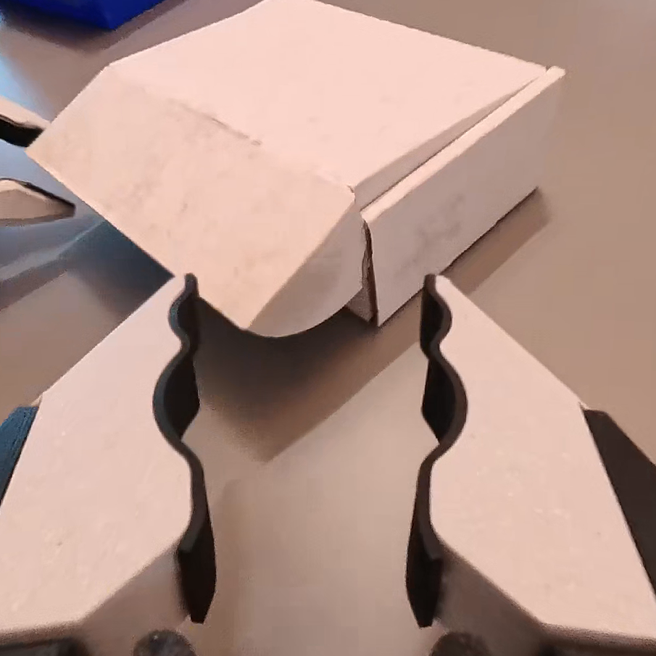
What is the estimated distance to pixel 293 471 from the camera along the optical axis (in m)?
0.188

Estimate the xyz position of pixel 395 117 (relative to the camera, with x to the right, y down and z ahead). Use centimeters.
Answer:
(2.2, -7.1, 19.9)

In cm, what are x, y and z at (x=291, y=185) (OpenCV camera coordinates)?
(-1.2, -4.4, 18.0)

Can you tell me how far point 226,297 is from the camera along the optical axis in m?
0.173

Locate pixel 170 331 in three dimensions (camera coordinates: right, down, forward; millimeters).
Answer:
(-29, 1, 107)

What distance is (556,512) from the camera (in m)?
0.075

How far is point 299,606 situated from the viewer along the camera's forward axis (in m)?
0.163

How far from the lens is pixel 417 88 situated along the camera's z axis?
212 mm

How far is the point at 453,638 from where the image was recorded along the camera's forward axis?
0.061 metres

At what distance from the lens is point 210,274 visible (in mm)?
179

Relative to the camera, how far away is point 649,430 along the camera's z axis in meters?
0.182

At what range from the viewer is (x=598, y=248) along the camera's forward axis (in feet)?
0.757
